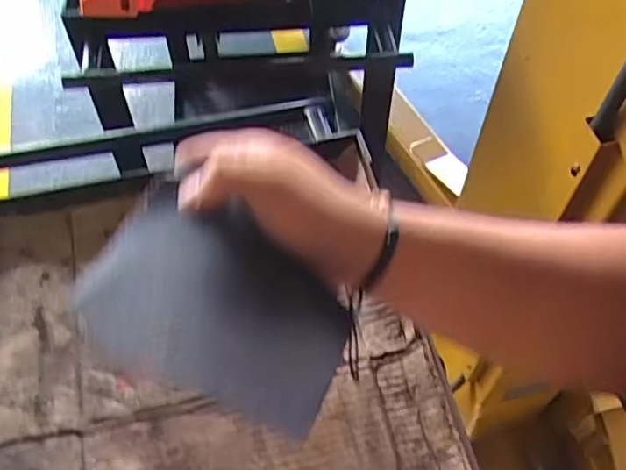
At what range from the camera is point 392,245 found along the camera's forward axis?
364 millimetres

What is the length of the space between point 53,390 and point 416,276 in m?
0.37

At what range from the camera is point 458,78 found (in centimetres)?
177.4

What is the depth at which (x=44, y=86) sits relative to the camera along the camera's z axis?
196.3cm

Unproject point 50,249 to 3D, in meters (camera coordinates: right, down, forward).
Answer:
(-0.269, 0.015, 0.653)

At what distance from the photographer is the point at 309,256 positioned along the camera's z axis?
35.9cm

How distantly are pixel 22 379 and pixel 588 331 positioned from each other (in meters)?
0.48

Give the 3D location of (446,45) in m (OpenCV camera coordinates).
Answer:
(0.390, -0.553, 1.860)

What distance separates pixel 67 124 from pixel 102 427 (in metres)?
1.39

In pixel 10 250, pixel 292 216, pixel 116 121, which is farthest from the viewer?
pixel 116 121

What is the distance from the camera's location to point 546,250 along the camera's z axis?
15.48 inches

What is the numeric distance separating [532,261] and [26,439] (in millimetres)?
448

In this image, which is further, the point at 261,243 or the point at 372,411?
the point at 372,411

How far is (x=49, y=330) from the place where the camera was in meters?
0.61

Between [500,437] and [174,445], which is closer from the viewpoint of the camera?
[174,445]

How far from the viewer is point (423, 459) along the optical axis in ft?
1.79

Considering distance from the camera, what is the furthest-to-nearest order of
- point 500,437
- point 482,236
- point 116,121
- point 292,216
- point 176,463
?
point 500,437 → point 116,121 → point 176,463 → point 482,236 → point 292,216

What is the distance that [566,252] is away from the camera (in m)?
0.39

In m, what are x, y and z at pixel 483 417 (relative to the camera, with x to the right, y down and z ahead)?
(0.317, 0.339, 1.185)

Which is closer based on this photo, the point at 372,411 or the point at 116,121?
the point at 372,411

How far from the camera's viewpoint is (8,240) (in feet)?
2.13

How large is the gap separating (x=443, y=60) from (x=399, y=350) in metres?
1.38

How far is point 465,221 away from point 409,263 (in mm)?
45
